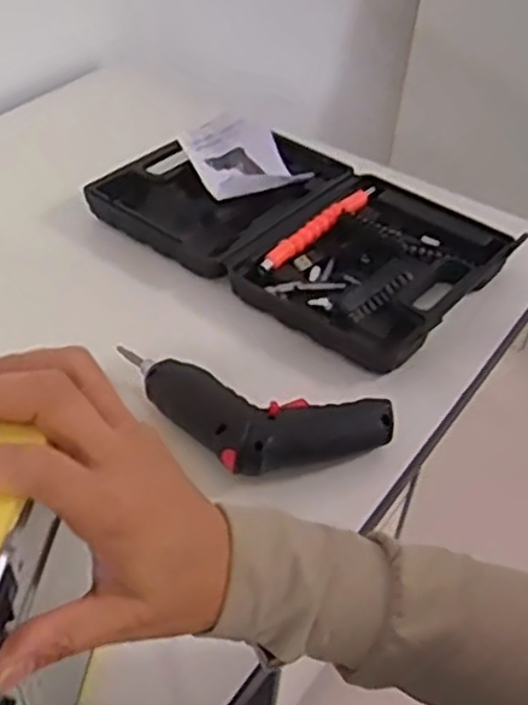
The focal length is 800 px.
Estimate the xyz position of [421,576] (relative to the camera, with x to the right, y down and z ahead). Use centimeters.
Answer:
(7.2, 10.2, 35.9)

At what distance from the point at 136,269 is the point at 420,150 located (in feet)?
4.725

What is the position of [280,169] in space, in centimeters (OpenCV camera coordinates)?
(1.6, -18.5, 83.0)

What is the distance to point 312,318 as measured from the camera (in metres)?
0.649

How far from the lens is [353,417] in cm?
55.3

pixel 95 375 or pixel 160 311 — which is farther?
pixel 160 311

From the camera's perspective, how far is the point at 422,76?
1.874 m

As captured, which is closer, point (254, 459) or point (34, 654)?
point (34, 654)

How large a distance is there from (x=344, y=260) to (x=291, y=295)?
0.258ft

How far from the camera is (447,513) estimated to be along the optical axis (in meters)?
2.372

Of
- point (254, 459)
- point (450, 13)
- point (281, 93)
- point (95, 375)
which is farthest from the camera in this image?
point (281, 93)

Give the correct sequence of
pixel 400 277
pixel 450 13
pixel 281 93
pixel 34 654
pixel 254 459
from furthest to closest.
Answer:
pixel 281 93, pixel 450 13, pixel 400 277, pixel 254 459, pixel 34 654

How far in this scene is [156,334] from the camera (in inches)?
26.21

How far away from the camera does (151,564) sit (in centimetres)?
30.9

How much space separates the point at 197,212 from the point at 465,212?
25.5 centimetres

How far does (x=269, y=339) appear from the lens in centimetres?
65.9

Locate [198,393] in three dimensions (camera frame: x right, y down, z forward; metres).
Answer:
(-0.046, 0.029, 0.555)

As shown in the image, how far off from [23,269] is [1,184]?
0.449 ft

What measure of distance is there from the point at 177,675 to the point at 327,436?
0.602 ft

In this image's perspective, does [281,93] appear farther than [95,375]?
Yes

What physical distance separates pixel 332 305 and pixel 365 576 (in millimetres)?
337

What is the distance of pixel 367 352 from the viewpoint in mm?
620

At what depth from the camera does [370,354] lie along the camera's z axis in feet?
2.034
